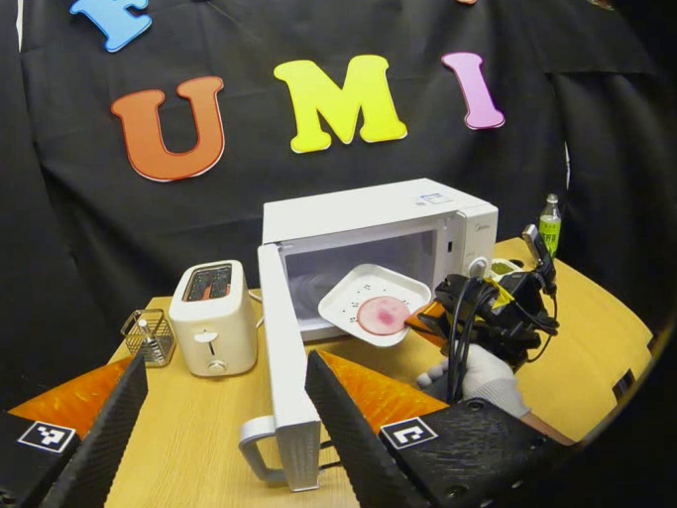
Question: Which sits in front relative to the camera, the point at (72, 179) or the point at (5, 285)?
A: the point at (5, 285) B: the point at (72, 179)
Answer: A

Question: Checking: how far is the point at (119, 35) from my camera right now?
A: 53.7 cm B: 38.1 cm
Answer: A

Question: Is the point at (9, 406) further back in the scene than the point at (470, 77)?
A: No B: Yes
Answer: A

